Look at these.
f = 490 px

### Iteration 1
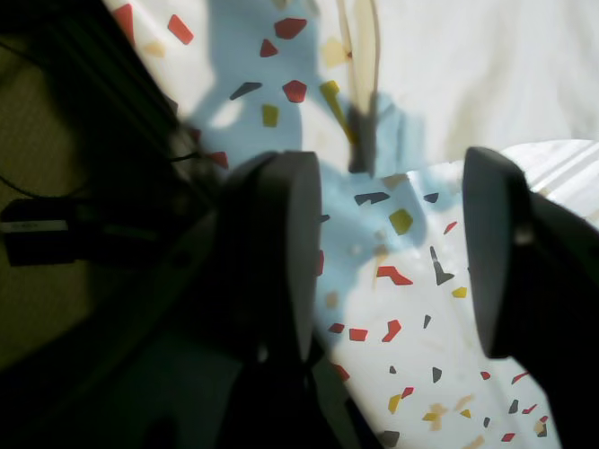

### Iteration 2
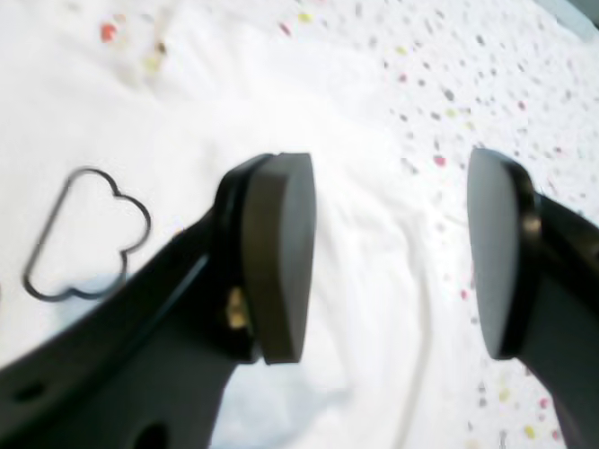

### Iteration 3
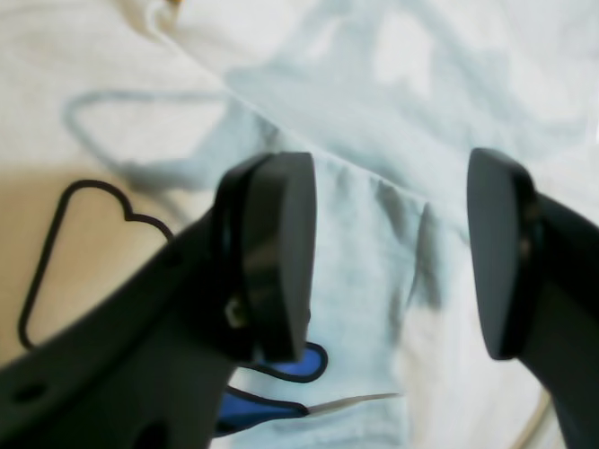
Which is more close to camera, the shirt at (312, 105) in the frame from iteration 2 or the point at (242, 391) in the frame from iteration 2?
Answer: the point at (242, 391) in the frame from iteration 2
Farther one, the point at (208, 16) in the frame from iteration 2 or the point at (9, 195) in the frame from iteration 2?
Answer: the point at (208, 16) in the frame from iteration 2
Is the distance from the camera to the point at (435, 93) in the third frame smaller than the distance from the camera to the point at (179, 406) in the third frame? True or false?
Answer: false
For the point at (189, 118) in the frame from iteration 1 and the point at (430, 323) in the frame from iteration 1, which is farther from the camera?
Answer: the point at (430, 323) in the frame from iteration 1
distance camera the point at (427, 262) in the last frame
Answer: approximately 0.217 metres
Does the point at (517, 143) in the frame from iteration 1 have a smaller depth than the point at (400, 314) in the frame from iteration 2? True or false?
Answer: true
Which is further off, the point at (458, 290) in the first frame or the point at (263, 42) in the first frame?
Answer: the point at (458, 290) in the first frame
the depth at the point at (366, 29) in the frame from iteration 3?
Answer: approximately 0.192 metres
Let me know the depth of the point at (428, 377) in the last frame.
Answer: approximately 0.228 metres
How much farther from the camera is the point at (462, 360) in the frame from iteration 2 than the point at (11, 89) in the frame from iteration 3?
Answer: 0.160 metres
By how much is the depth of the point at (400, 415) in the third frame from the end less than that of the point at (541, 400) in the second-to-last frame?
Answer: 0.096 metres
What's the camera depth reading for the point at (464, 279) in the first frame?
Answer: approximately 0.240 metres
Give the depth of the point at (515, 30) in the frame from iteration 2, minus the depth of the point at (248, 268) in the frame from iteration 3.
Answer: 0.456 metres
